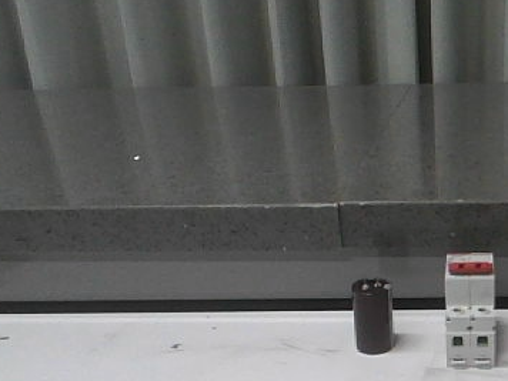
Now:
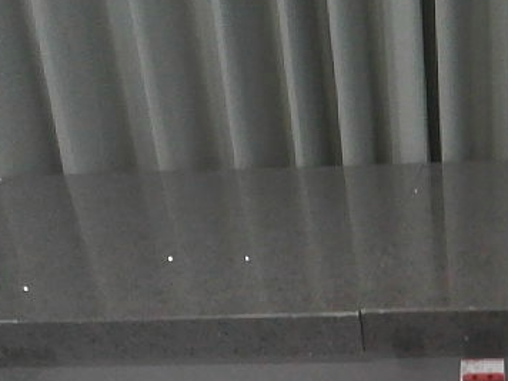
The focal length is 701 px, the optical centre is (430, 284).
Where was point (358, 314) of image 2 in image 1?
[337, 206]
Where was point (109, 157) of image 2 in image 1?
[79, 74]
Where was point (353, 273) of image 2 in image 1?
[333, 171]
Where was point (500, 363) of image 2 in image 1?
[488, 255]
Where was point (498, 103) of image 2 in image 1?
[492, 23]
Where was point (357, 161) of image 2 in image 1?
[341, 82]
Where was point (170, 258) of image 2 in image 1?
[137, 158]
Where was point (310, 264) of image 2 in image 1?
[287, 164]
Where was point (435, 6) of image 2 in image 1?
out of view
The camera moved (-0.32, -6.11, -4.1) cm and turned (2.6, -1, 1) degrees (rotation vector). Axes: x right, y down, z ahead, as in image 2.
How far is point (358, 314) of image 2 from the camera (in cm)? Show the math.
Same point in image 1: (337, 206)
Lens distortion: small
With the camera's turn undone = (337, 206) rotated by (-2.6, 1, -1) degrees = (349, 240)
Parallax in y = 240 - 314 = -74 px
Pixels from centre = 240 - 284 = -44 px
Depth = (focal length * move down - pixels from centre * move ahead) / parallax = (701 * (-6.11) - (-44) * (-4.1)) / (-74) = (-4283.11 - 180.4) / (-74) = -4463.51 / (-74) = 60.3 cm
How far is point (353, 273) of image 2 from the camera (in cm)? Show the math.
Same point in image 1: (333, 171)
Lens distortion: small
With the camera's turn undone = (333, 171) rotated by (-2.6, 1, -1) degrees = (344, 205)
Parallax in y = 205 - 273 = -68 px
Pixels from centre = 205 - 284 = -79 px
Depth = (focal length * move down - pixels from centre * move ahead) / parallax = (701 * (-6.11) - (-79) * (-4.1)) / (-68) = (-4283.11 - 323.9) / (-68) = -4607.01 / (-68) = 67.8 cm
